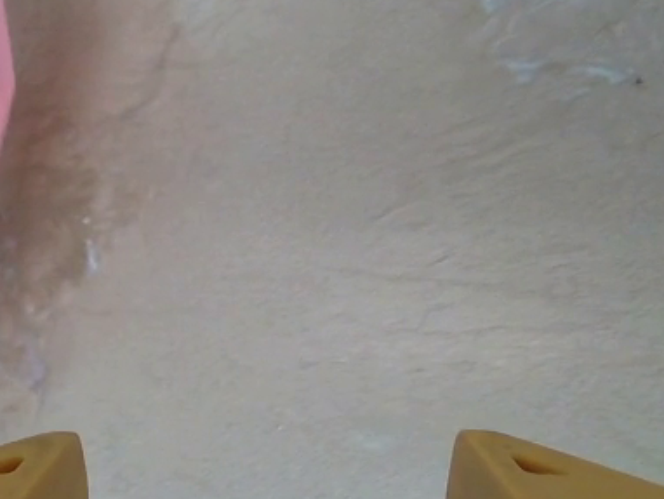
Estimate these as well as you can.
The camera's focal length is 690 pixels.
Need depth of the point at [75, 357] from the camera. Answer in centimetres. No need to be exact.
21 centimetres
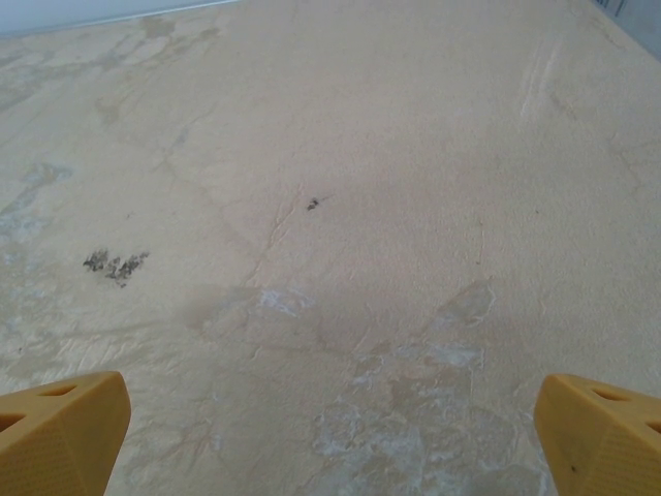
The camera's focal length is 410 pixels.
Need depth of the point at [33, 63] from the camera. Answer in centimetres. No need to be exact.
32 centimetres
